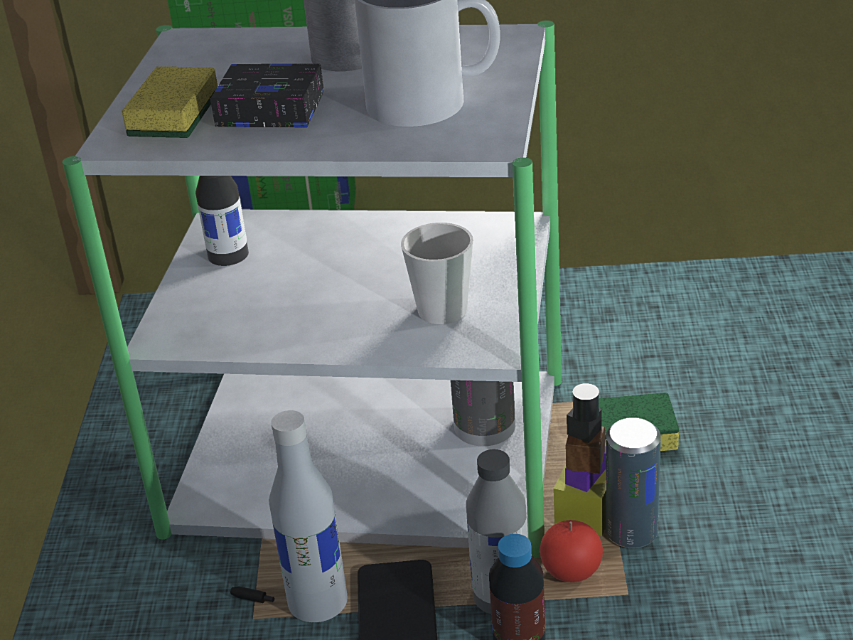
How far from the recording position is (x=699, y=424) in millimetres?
1579

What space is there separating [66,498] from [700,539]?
690 millimetres

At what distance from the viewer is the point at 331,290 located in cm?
143.3

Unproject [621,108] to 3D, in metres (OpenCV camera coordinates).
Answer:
(0.586, -0.635, 4.213)

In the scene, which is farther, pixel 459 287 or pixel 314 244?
pixel 314 244

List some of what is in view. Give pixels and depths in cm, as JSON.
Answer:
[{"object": "bottle", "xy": [517, 592], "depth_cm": 127.3}, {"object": "box", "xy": [267, 95], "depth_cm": 124.7}]

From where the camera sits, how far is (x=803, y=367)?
5.414 ft

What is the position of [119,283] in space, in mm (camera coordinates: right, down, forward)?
(-783, -94, 3585)

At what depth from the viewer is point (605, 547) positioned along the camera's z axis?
4.695 ft

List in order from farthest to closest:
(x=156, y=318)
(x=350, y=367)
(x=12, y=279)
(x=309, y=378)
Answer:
1. (x=12, y=279)
2. (x=309, y=378)
3. (x=156, y=318)
4. (x=350, y=367)

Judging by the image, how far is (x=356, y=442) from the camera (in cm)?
157.3

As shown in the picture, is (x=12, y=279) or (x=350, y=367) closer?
(x=350, y=367)

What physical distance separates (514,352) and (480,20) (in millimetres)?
3657

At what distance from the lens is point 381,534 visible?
1451 millimetres

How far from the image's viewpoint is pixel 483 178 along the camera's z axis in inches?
154.73

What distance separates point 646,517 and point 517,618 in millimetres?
191

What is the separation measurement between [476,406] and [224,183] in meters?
0.360

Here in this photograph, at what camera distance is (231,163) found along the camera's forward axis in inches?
47.81
